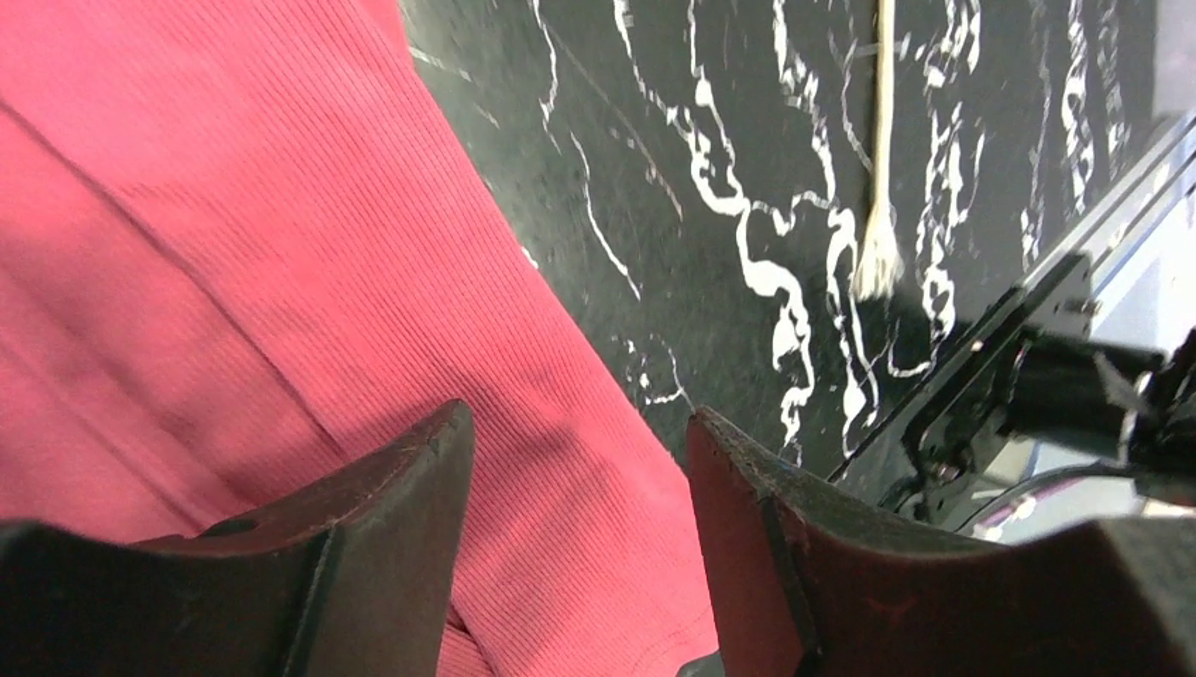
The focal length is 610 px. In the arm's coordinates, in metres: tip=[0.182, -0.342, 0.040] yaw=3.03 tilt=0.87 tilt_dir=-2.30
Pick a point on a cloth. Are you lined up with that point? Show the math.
Cloth: at (271, 285)
Where the gripper would land if it went straight down: (539, 398)
Error right in the picture ≈ -0.062 m
Error up in the picture ≈ 0.034 m
Picture right, in the arm's axes = (cos(yaw), sin(yaw)) = (cos(3.03), sin(3.03)) = (-0.994, 0.111)
Picture up, in the arm's axes = (-sin(yaw), cos(yaw)) = (-0.111, -0.994)
Move = error right · picture right + error up · picture up = -0.062 · (-0.994, 0.111) + 0.034 · (-0.111, -0.994) = (0.058, -0.041) m
Target = tip + move = (0.182, -0.342) + (0.058, -0.041) = (0.240, -0.383) m
Distance to move = √(0.058² + (-0.041)²) = 0.071 m
Lined up (within 0.02 m)? 0.071 ≥ 0.02, so no
